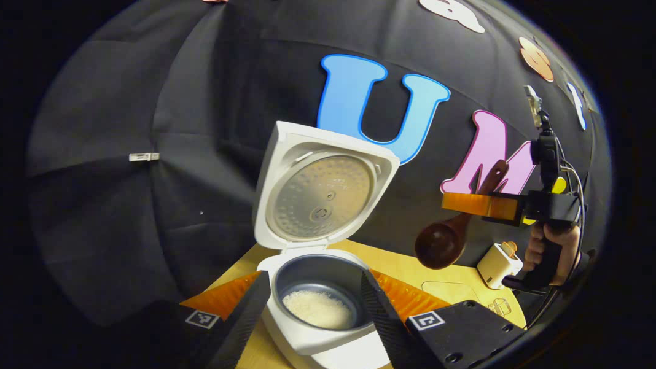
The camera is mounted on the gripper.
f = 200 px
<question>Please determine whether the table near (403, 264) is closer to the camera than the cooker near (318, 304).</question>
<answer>No</answer>
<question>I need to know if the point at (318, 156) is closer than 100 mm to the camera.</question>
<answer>No</answer>
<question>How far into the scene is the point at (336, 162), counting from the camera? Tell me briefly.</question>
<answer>From the lens, the point at (336, 162) is about 287 mm away.</answer>
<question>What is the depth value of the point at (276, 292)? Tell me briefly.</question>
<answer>Looking through the camera, the point at (276, 292) is about 249 mm away.</answer>
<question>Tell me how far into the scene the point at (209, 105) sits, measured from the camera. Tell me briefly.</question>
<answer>Along the camera's viewing axis, the point at (209, 105) is 493 mm out.</answer>
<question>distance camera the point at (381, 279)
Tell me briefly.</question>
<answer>The point at (381, 279) is at a depth of 124 mm.</answer>
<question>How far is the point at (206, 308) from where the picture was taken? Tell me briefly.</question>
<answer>Relative to the camera, the point at (206, 308) sits at a depth of 70 mm.</answer>
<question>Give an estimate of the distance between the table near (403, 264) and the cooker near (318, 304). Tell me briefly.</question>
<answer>Between the table near (403, 264) and the cooker near (318, 304), the distance is 443 mm.</answer>
